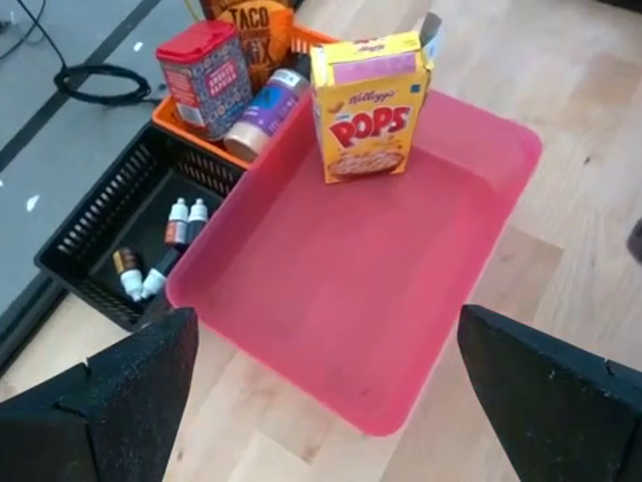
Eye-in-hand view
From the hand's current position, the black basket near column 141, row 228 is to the left.
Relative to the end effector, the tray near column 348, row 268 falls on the right.
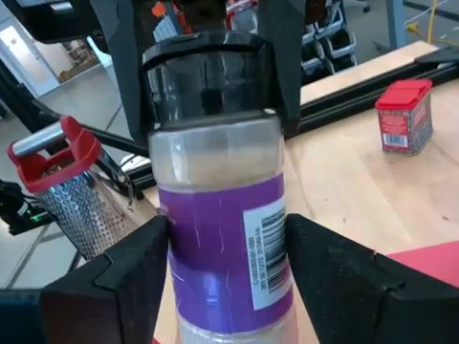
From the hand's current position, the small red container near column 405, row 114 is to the right.
